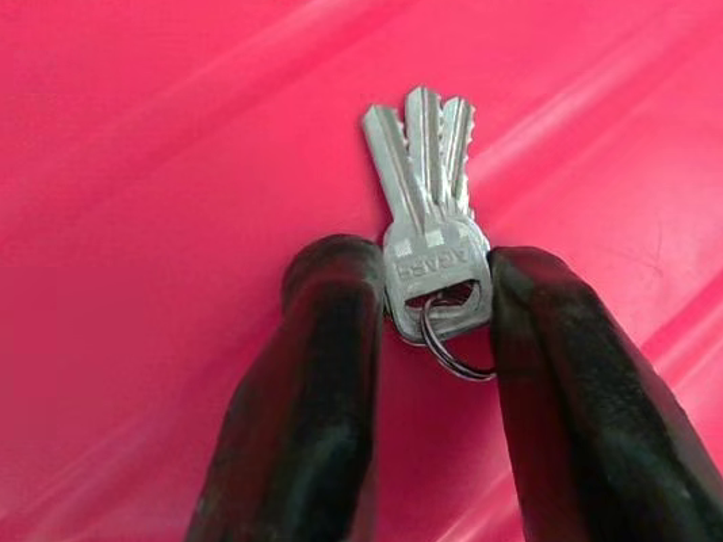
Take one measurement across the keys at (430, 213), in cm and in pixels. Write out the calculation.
Real size ≈ 4.9 cm
Edges: (414, 90), (448, 338)
Size in pixels = √((448 - 414)² + (338 - 90)²) = 250 px
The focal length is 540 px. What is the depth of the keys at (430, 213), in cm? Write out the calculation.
Distance from the camera = focal length × real size / size in pixels = 540 × 4.9 / 250 = 10.6 cm
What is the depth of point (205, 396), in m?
0.094
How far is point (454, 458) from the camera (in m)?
0.092
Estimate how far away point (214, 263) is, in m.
0.102
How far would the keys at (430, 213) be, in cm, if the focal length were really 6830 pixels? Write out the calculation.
Distance from the camera = focal length × real size / size in pixels = 6830 × 4.9 / 250 = 133.9 cm
